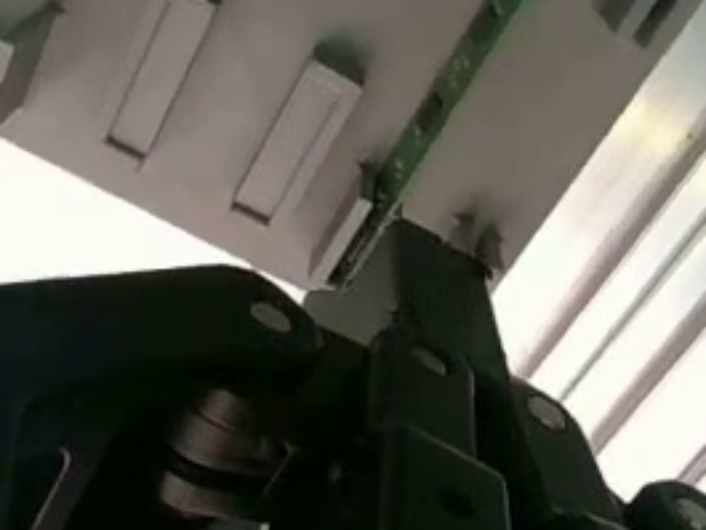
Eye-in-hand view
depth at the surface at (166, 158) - 334 millimetres.
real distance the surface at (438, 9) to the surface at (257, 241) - 93 millimetres.
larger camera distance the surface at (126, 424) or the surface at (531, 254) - The surface at (531, 254).
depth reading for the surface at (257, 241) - 346 millimetres.
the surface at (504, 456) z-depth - 123 millimetres.
